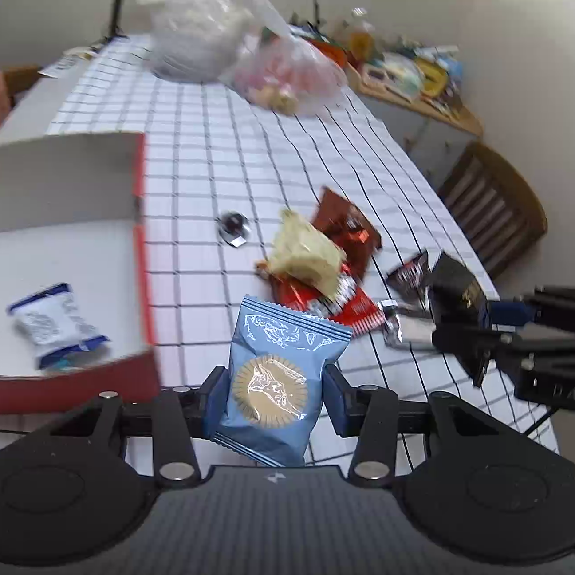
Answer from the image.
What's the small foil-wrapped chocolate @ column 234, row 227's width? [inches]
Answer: 1.4 inches
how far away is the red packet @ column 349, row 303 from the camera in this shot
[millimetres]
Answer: 311 millimetres
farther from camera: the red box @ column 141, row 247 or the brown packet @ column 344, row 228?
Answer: the brown packet
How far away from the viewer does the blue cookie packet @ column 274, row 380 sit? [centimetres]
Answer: 14.1 centimetres
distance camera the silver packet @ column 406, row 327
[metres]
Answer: 0.323 metres
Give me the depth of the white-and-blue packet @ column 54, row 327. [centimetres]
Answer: 21.3 centimetres
